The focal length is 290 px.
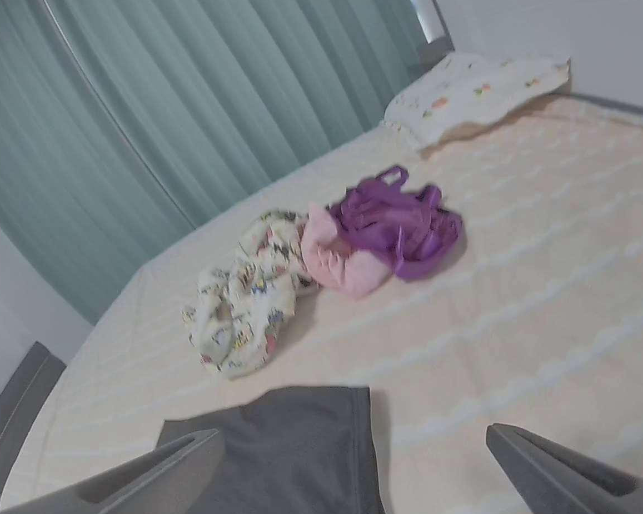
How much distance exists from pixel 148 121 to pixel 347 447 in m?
1.891

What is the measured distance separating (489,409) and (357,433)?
0.109 meters

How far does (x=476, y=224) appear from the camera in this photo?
0.369 metres

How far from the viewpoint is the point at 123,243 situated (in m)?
1.872

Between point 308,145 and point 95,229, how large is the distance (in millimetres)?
1611

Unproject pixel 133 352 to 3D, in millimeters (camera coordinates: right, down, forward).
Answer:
(-495, 233, 656)

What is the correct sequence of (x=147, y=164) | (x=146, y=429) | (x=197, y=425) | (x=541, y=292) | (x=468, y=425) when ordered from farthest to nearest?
1. (x=147, y=164)
2. (x=146, y=429)
3. (x=197, y=425)
4. (x=541, y=292)
5. (x=468, y=425)

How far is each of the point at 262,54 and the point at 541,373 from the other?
1.693 metres

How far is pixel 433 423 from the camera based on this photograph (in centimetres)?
20.1

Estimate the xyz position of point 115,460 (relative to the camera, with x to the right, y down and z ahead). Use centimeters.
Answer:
(-35.9, 32.9, 35.8)

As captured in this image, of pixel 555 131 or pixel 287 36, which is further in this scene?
pixel 287 36

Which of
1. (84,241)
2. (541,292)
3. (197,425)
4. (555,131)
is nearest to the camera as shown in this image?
(541,292)

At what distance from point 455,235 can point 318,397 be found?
0.250 m

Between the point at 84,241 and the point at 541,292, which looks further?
the point at 84,241

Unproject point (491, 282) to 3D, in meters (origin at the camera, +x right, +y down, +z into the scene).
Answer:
(0.184, 0.025, 0.281)

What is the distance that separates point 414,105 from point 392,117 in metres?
0.251

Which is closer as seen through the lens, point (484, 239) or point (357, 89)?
point (484, 239)

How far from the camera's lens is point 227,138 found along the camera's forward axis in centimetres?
155.7

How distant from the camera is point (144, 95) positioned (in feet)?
4.613

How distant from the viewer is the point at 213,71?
53.93 inches

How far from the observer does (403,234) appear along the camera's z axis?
13.83 inches

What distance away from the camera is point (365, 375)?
0.905ft

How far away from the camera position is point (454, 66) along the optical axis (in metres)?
0.866
